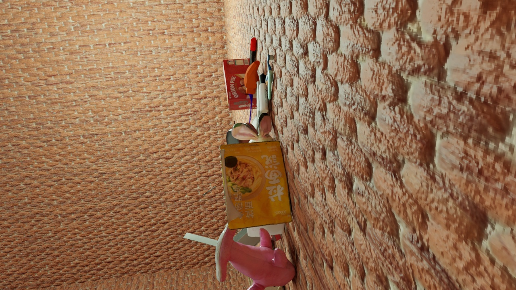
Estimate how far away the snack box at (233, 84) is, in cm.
142.5
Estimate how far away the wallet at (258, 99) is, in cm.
115.4
